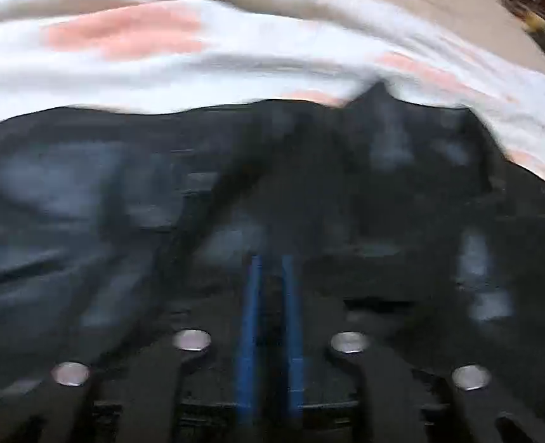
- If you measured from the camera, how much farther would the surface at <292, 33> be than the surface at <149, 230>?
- approx. 18.4 centimeters
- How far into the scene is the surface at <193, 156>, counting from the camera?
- approx. 20.6 centimeters
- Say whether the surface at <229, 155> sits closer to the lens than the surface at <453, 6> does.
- yes
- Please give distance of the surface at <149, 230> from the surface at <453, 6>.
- approx. 82.3 centimeters
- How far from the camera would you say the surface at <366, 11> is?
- approx. 46.3 centimeters
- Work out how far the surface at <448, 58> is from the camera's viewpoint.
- approx. 46.7 centimeters
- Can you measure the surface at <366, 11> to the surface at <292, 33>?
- approx. 17.1 centimeters
